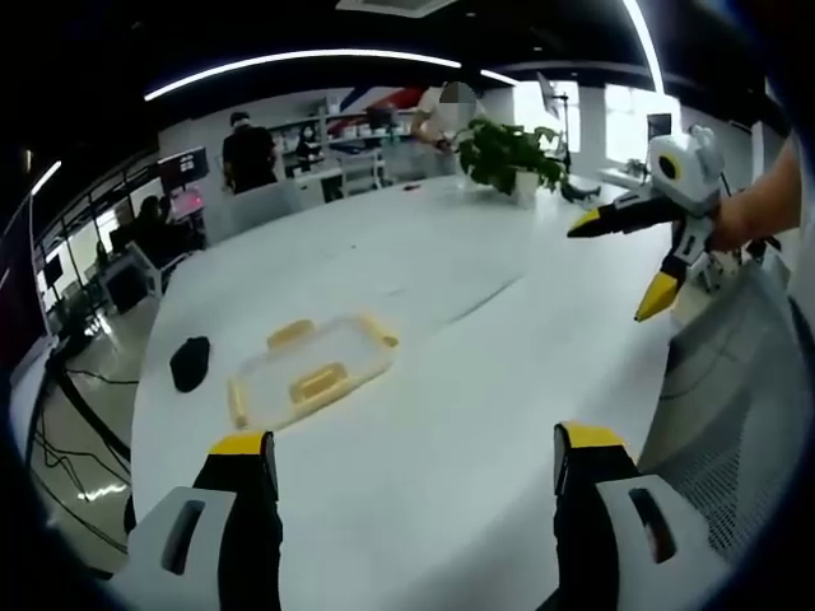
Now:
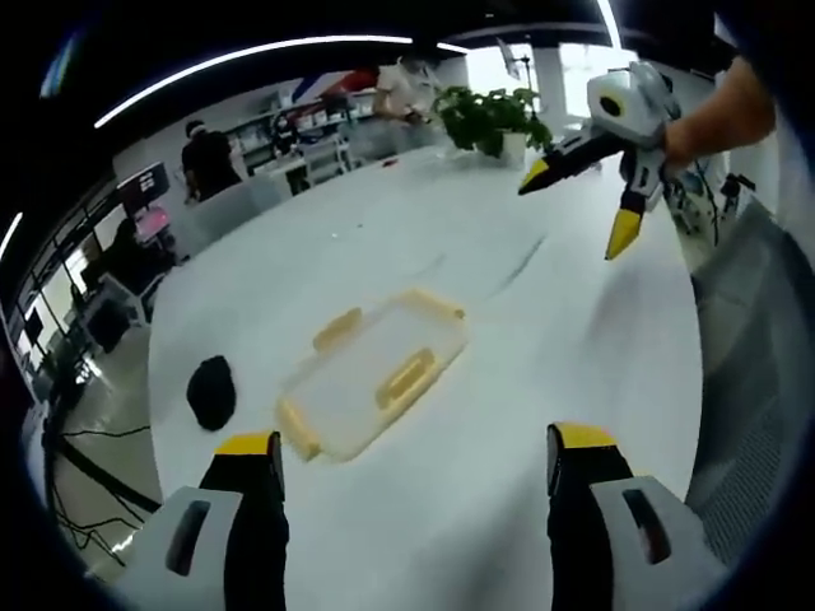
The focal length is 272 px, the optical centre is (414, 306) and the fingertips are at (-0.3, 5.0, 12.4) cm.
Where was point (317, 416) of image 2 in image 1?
[253, 398]
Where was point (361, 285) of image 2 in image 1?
[333, 299]
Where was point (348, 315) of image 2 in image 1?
[297, 324]
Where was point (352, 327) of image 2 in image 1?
[303, 335]
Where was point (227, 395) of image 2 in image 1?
[201, 368]
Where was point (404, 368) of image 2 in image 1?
[317, 374]
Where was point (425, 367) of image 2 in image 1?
[337, 378]
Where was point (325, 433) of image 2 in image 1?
[253, 411]
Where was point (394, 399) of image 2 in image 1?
[306, 397]
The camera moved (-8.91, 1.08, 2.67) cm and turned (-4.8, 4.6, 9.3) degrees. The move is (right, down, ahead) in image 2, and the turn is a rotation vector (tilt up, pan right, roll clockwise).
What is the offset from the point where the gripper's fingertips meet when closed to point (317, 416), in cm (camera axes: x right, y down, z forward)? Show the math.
Same point in image 1: (253, 398)
Lens distortion: too large to triangulate
Estimated depth ≈ 21.4 cm
Right of the camera ≈ -8.5 cm
Down from the camera ≈ 9.7 cm
From the fingertips = (right, down, depth) - fingertips = (-8.5, 9.7, 21.4) - (-0.3, 5.0, 12.4) = (-8.2, 4.7, 9.0) cm
Would closing now pinch that exact spot? no
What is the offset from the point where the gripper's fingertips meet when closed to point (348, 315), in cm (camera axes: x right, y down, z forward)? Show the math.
Same point in image 1: (297, 324)
Lens distortion: too large to triangulate
Estimated depth ≈ 26.1 cm
Right of the camera ≈ -6.5 cm
Down from the camera ≈ 0.9 cm
From the fingertips = (right, down, depth) - fingertips = (-6.5, 0.9, 26.1) - (-0.3, 5.0, 12.4) = (-6.2, -4.1, 13.7) cm
Would closing now pinch that exact spot? no
